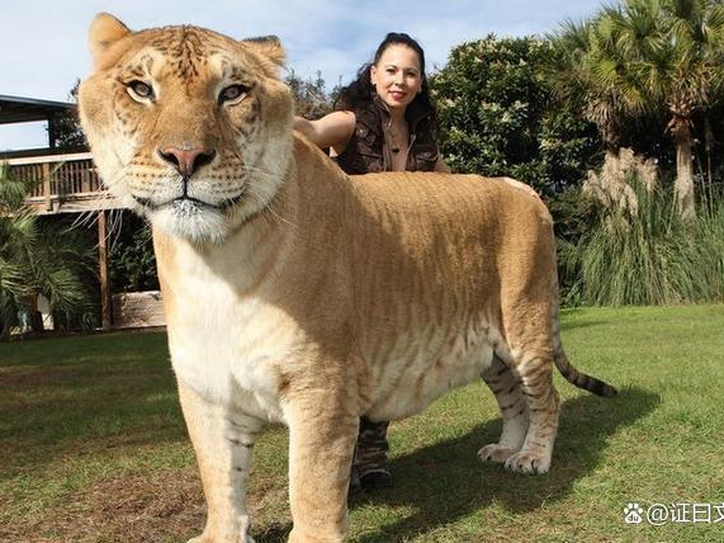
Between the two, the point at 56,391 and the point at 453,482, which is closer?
the point at 453,482

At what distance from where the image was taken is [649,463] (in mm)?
4118

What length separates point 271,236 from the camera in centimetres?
287

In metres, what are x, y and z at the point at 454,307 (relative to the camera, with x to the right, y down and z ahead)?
(0.42, 0.17, 3.82)

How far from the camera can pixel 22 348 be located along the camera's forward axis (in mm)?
12966

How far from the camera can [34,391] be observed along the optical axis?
25.9 ft

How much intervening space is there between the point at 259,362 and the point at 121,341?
35.9 feet

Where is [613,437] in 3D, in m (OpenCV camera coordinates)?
(1.42, 0.94, 4.72)

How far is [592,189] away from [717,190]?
9.12 ft

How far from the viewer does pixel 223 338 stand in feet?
9.27

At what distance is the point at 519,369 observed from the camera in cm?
415

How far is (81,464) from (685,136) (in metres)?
15.9

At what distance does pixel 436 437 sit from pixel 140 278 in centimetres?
1532

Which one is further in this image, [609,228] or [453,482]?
[609,228]

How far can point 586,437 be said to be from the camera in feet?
15.8

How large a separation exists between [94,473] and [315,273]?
226cm

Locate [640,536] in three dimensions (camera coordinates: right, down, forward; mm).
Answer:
(1065, 1009, 3182)

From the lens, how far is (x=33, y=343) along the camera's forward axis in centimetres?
1397

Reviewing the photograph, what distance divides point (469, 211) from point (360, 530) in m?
1.58

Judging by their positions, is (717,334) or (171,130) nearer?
(171,130)

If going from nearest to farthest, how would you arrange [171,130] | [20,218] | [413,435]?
[171,130] < [413,435] < [20,218]

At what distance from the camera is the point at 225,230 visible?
8.42 feet

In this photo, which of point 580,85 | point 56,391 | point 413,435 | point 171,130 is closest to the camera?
point 171,130
